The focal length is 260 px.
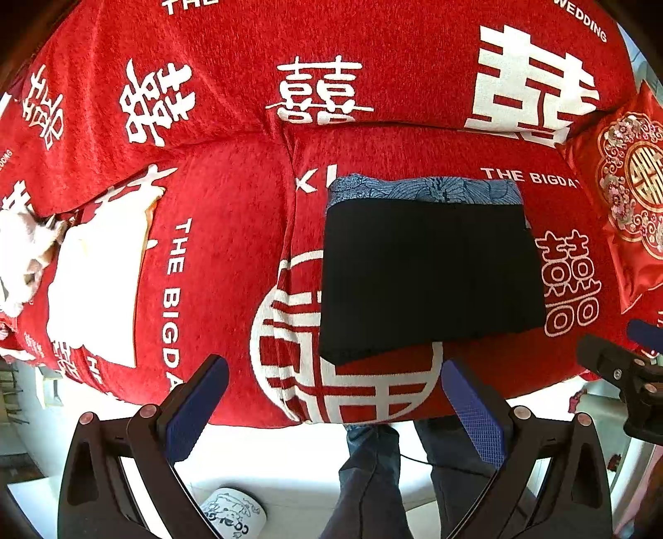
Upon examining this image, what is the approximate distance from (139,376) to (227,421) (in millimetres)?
183

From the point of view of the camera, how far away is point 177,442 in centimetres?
6.1

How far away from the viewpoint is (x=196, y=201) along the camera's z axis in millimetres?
402

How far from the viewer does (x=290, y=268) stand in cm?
37.0

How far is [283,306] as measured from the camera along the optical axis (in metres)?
0.352

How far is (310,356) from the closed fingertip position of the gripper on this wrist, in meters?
0.207

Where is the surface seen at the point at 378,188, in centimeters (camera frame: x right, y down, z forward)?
(5.1, -10.7, 27.3)

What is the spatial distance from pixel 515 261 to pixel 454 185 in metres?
0.118

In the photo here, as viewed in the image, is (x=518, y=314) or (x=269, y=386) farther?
(x=269, y=386)

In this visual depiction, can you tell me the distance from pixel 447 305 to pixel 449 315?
0.036 feet

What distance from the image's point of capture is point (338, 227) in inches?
10.80

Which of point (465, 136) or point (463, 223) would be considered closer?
point (463, 223)

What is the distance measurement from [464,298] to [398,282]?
0.241ft

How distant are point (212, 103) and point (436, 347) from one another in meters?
0.523

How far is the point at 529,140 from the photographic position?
0.375m

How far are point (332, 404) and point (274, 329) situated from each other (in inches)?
5.13

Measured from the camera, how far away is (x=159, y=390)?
32.9 centimetres

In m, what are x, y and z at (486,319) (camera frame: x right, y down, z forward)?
(0.162, 0.039, 0.233)

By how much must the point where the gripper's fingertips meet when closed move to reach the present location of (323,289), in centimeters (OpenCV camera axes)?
(-1.1, -2.8, 14.2)

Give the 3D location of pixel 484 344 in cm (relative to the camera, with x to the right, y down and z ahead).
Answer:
(20.3, 8.3, 29.4)

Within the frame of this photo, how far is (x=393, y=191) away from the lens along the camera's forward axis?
26.9 centimetres

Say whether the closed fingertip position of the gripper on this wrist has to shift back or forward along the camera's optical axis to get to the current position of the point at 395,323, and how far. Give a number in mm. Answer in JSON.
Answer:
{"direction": "forward", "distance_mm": 117}

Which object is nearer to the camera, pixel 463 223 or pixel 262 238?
pixel 463 223

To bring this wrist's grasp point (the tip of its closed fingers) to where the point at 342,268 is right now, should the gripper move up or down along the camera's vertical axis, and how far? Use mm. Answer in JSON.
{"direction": "up", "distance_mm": 49}

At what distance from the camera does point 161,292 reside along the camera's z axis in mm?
350
